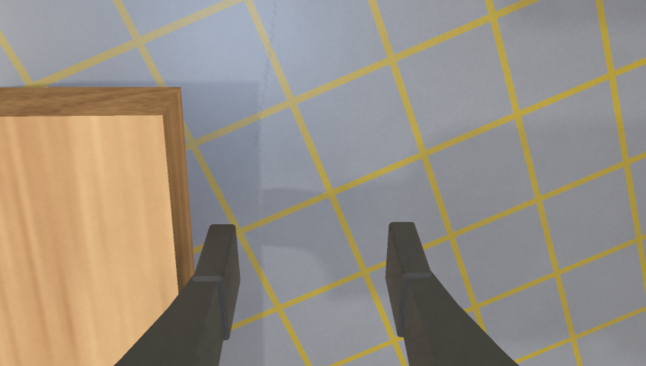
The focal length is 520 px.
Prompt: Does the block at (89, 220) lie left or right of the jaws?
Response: Left

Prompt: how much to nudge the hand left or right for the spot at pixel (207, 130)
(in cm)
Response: Left: 2.3 cm

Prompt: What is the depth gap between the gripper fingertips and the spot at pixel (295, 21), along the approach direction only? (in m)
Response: 0.022 m

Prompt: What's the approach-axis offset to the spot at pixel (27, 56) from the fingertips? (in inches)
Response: 0.6 in

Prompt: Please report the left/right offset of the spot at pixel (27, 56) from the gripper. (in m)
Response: Left: 0.057 m

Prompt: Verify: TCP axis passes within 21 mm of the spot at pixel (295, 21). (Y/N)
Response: N

